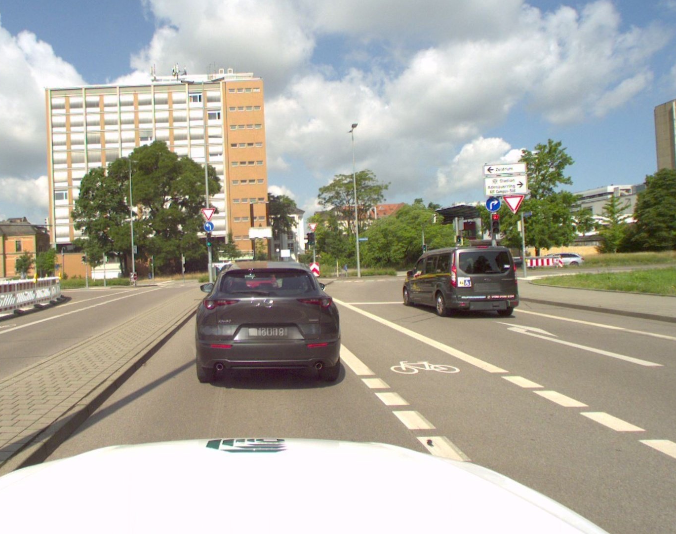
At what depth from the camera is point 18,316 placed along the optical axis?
1477cm

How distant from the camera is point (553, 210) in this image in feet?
204

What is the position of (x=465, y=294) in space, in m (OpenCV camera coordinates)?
(2.96, 0.67, 12.80)

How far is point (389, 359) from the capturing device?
25.2 ft

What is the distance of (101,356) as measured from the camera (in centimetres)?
660

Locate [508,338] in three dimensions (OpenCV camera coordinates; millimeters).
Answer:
(2969, 1289, 9706)

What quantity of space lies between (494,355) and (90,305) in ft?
52.4

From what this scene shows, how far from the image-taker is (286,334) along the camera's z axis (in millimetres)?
5732

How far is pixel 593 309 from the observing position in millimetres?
14873

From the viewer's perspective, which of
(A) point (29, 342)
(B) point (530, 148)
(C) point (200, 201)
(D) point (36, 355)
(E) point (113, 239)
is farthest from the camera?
(C) point (200, 201)

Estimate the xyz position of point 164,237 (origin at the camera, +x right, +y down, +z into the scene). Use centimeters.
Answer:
(-2433, -403, 6267)

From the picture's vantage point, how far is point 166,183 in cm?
6330

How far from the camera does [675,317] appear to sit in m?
12.4

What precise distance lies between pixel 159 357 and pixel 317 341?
3.20m

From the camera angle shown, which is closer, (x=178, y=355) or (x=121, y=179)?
(x=178, y=355)

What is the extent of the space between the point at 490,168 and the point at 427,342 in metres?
14.3

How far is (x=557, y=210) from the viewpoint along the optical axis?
61358 mm

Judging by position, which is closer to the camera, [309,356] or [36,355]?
[309,356]

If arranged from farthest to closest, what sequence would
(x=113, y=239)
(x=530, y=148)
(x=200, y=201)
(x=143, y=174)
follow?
(x=200, y=201)
(x=530, y=148)
(x=143, y=174)
(x=113, y=239)

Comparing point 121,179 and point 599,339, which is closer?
point 599,339

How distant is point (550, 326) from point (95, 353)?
30.5 feet

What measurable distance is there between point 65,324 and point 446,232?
5487cm

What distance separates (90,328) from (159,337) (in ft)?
11.6
